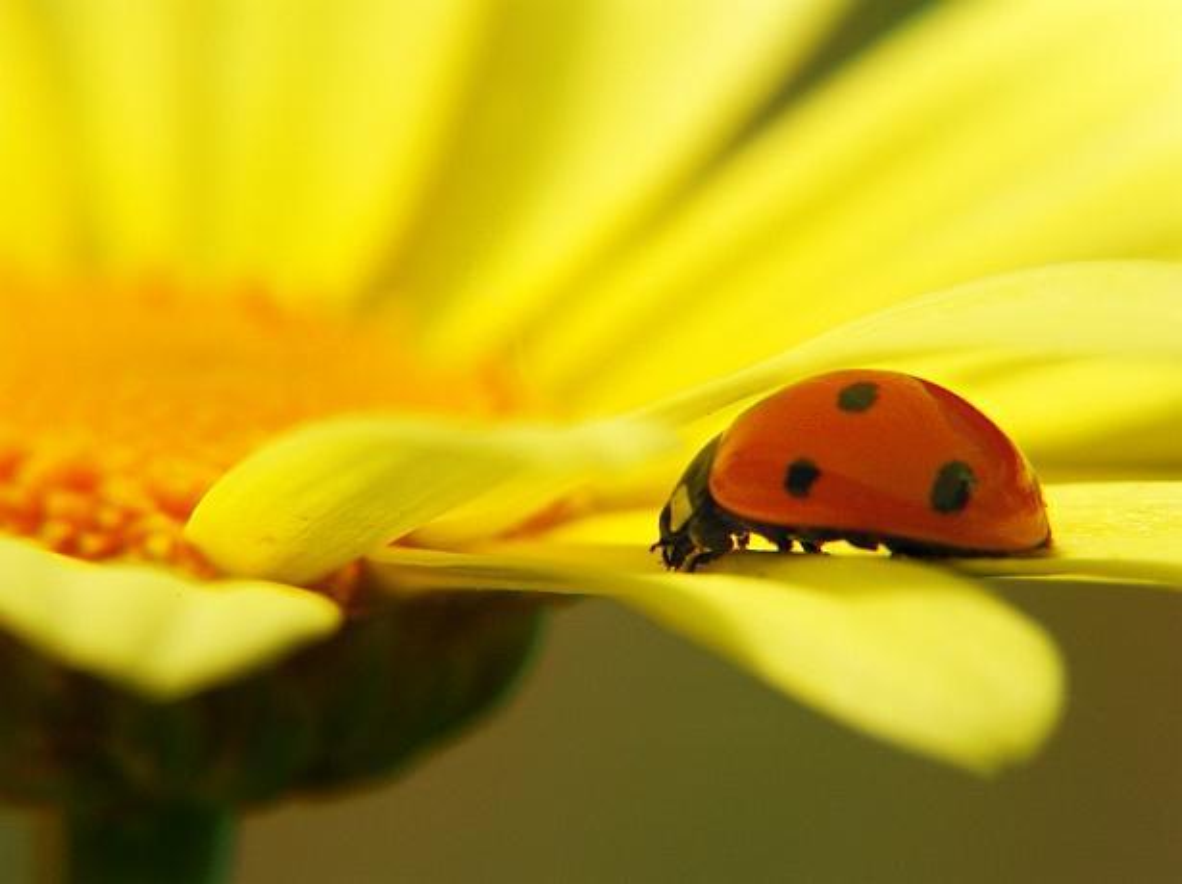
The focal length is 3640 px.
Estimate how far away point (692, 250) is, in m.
0.093
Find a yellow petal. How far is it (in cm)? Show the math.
Position in the image: (815, 637)
Edges: (383, 550), (1058, 694)
Span in pixels = sqrt((1058 - 383)^2 + (694 - 550)^2) = 690 px
Real span ≈ 1.1 cm
Depth = focal length * real span / span in pixels = 3640 * 1.1 / 690 = 5.8 cm
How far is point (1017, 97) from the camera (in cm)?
9.3
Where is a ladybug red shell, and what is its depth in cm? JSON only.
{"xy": [856, 477], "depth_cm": 6.9}
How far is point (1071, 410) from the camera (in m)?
0.081
